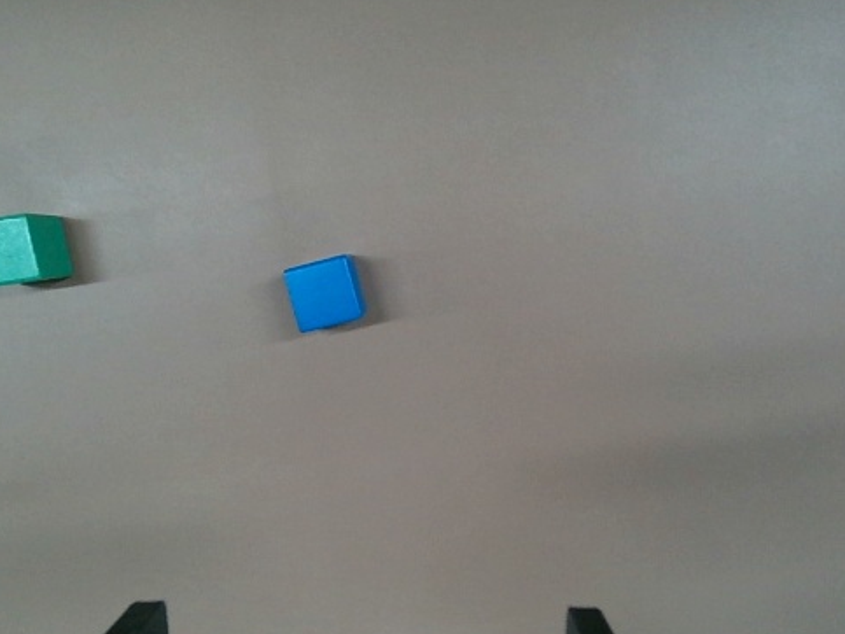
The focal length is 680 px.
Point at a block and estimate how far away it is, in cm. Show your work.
Pixel: (16, 249)
Endpoints: (15, 216), (24, 282)
Apparent size = sqrt((24 - 15)**2 + (282 - 216)**2) = 67 px
Real size ~ 4.9 cm
Depth = focal length * real size / apparent size = 680 * 4.9 / 67 = 49.7 cm
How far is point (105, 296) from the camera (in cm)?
56.5
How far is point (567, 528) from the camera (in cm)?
59.2
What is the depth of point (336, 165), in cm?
54.2
